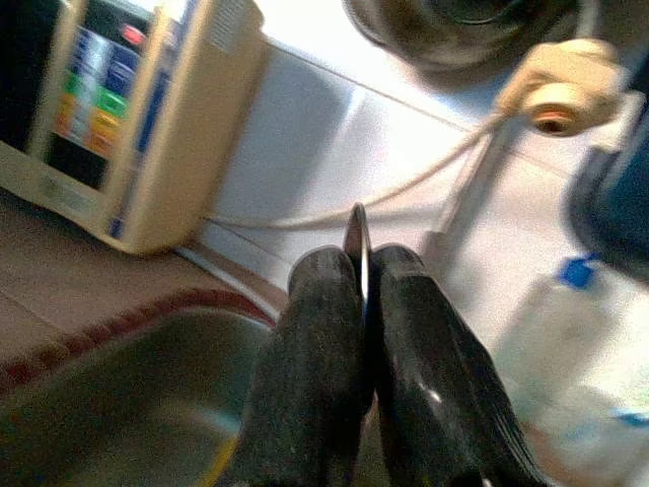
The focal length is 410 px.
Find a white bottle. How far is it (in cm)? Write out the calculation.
Pixel: (560, 325)
Endpoints: (515, 312), (589, 358)
Apparent size = √((589 − 515)² + (358 − 312)²) = 87 px
Real size ≈ 9.3 cm
Distance = focal length × real size ÷ apparent size = 410 × 9.3 ÷ 87 = 43.8 cm
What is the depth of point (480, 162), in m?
0.451
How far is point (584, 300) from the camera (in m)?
0.403
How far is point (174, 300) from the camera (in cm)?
40.0
